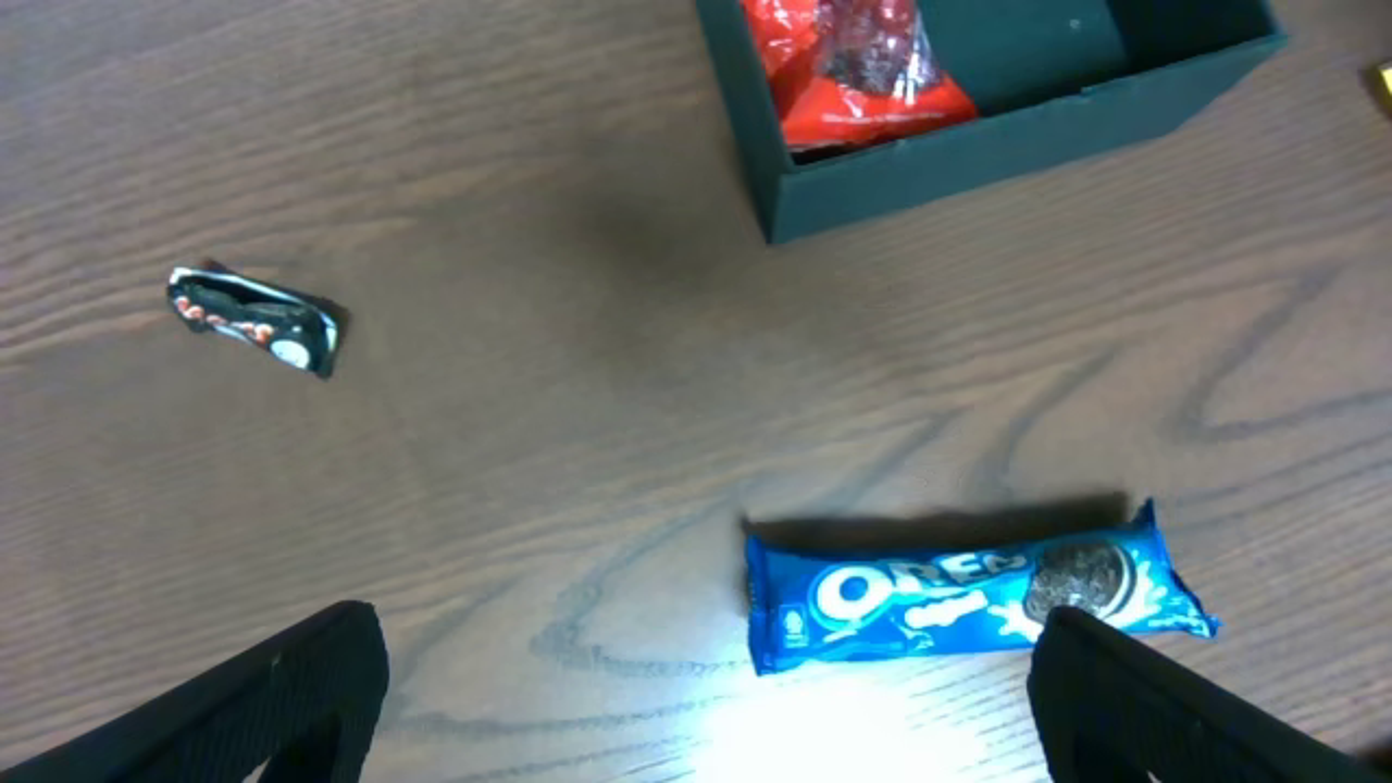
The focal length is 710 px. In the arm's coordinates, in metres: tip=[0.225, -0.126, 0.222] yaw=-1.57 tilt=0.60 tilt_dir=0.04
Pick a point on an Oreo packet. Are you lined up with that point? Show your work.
Oreo packet: pixel (901, 605)
Spot straight below the gripper: (711, 538)
Gap right in the picture ≈ 0.076 m
Gap up in the picture ≈ -0.023 m
Picture right, in the arm's axes = (cos(yaw), sin(yaw)) = (cos(-1.57), sin(-1.57)) = (0.001, -1.000)
Picture up, in the arm's axes = (-sin(yaw), cos(yaw)) = (1.000, 0.001)
Move = gap right · picture right + gap up · picture up = 0.076 · (0.001, -1.000) + (-0.023) · (1.000, 0.001) = (-0.023, -0.076) m
Goal = tip + move = (0.225, -0.126) + (-0.023, -0.076) = (0.202, -0.202) m
Distance to move = √((-0.023)² + (-0.076)²) = 0.079 m
Lined up (within 0.02 m)? 0.079 ≥ 0.02, so no
